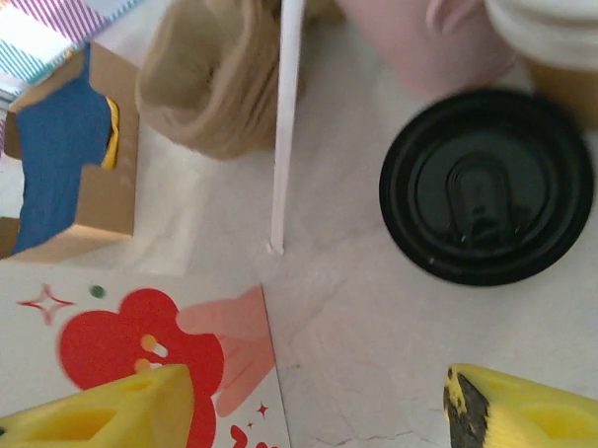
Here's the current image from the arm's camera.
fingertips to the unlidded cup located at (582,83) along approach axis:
7.8 centimeters
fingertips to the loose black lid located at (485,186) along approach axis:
11.2 centimeters
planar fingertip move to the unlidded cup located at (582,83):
Right: 9.4 centimeters; up: 6.2 centimeters
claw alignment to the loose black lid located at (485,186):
Right: 8.3 centimeters; up: 1.2 centimeters
